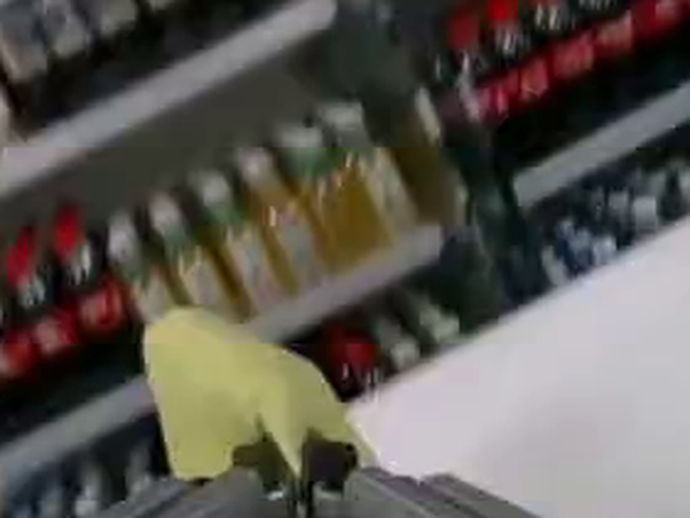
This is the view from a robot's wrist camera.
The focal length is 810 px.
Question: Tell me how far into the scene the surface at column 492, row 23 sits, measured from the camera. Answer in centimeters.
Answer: 119 cm or so.

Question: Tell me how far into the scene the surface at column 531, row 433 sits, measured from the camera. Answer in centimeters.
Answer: 53 cm or so.

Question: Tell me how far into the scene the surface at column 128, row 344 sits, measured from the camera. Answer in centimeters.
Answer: 113 cm or so.

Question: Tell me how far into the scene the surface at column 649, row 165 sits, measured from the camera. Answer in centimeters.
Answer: 143 cm or so.

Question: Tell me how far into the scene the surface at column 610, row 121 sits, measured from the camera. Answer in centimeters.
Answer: 124 cm or so.

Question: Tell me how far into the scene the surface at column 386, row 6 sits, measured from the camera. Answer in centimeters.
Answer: 102 cm or so.

